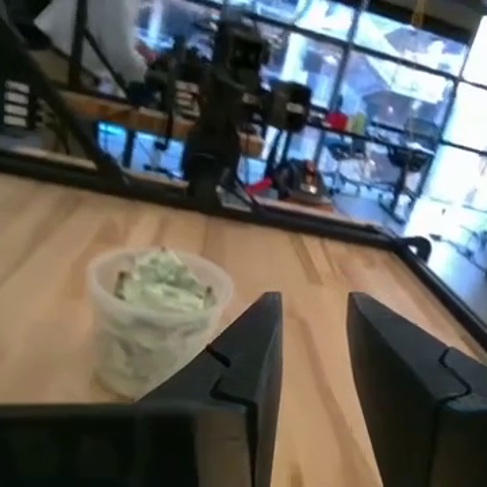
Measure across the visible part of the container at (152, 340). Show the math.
Actual span ≈ 8.3 cm
Edge pixels: (95, 325), (218, 319)
Span in the image = √((218 - 95)² + (325 - 319)²) = 123 px
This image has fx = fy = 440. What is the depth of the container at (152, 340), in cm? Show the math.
Depth = focal length · actual span / span in the image = 440 · 8.3 / 123 = 29.7 cm
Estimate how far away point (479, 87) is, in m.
4.322
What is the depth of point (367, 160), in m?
4.302
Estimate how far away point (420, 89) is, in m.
4.297
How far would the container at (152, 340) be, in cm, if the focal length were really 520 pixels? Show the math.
Depth = focal length · actual span / span in the image = 520 · 8.3 / 123 = 35.1 cm
